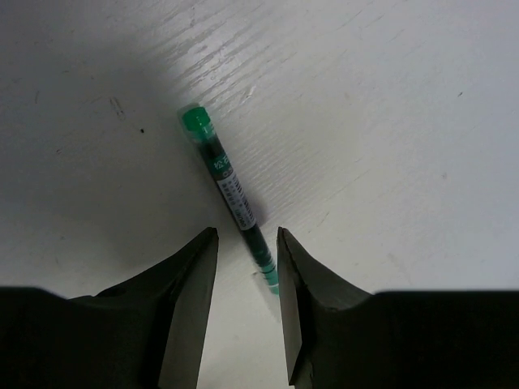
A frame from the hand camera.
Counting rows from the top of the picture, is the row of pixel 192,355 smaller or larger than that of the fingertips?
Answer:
larger
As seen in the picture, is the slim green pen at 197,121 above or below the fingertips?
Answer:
above
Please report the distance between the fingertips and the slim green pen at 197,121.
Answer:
approximately 5.8 centimetres
